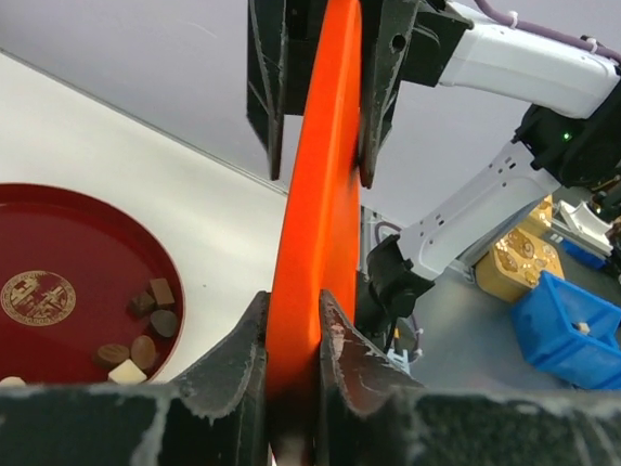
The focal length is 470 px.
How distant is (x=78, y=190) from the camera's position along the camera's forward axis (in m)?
0.619

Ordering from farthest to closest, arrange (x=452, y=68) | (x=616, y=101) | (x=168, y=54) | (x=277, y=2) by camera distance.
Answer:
(x=168, y=54) → (x=616, y=101) → (x=452, y=68) → (x=277, y=2)

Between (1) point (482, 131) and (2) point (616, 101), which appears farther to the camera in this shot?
(1) point (482, 131)

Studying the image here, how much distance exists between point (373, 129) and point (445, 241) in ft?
1.185

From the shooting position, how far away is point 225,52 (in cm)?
79.5

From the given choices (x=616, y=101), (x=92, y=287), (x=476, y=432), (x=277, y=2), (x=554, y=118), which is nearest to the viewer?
(x=476, y=432)

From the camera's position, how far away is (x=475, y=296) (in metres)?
0.930

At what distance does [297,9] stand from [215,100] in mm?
606

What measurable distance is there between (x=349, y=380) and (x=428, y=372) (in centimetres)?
68.3

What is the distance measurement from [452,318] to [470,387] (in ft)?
0.457

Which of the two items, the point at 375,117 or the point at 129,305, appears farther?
the point at 129,305

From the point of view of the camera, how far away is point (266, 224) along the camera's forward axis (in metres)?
0.764

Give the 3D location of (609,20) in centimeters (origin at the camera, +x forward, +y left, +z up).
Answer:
(72.0, -45.7, 32.6)

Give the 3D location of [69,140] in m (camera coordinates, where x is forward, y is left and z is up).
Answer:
(0.677, 0.353, 0.136)

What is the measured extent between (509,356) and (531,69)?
1.918 feet

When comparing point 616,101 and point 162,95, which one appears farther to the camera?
point 162,95

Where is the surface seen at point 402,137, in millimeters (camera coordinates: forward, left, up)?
(865, -169, 176)

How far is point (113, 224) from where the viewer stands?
0.594 meters

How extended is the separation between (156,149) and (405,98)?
1.423 feet

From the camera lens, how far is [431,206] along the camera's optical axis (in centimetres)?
95.7

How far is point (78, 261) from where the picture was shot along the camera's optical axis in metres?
0.537

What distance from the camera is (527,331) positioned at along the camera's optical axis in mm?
884

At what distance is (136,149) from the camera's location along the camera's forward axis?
0.738 m
